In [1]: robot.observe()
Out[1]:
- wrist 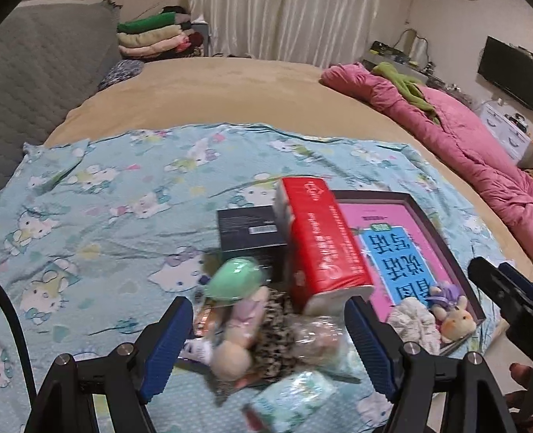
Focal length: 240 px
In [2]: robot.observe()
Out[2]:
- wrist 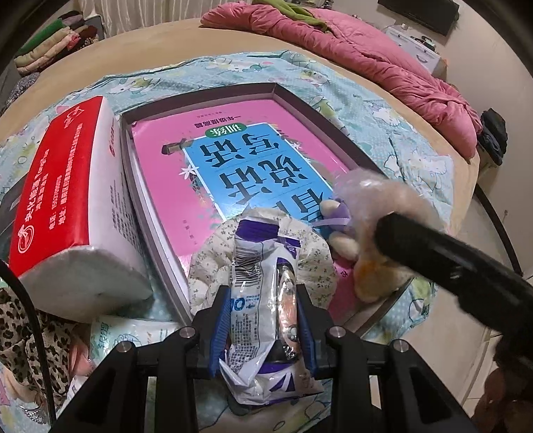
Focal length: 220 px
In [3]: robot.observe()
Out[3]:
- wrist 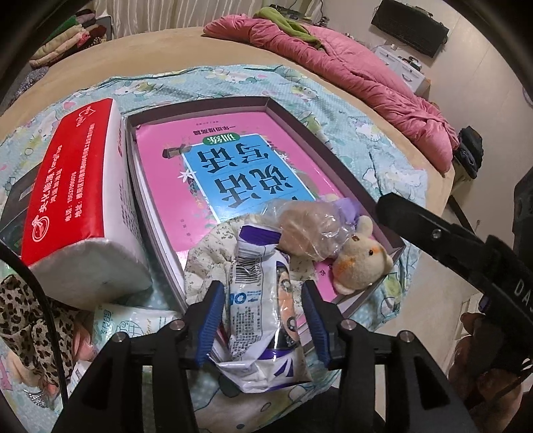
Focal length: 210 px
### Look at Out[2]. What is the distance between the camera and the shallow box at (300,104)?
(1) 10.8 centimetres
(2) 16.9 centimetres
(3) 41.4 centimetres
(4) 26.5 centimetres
4

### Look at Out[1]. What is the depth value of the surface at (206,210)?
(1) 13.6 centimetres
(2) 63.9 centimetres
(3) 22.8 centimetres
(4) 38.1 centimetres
4

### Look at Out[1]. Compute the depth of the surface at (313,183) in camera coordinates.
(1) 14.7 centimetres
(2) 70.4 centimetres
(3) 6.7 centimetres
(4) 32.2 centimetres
4

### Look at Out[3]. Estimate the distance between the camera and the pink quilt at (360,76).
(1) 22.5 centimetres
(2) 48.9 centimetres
2

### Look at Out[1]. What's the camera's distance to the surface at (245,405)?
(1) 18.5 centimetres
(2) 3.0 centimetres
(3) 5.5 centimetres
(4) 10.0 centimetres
1

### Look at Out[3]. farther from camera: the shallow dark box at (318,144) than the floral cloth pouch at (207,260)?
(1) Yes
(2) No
1

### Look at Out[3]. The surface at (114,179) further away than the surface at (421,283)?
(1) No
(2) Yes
1

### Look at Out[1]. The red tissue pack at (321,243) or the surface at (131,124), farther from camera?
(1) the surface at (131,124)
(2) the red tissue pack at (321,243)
1

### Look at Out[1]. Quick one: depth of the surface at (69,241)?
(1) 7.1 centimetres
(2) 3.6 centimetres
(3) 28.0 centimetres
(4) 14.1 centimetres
3

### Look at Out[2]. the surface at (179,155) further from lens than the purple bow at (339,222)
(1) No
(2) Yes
2

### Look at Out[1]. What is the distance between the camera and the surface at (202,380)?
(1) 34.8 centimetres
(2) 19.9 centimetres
2

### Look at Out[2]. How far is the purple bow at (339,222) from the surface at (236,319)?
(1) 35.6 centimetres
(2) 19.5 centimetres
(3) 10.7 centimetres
3

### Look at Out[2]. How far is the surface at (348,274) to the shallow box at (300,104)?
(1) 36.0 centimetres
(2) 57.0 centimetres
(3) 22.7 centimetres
3

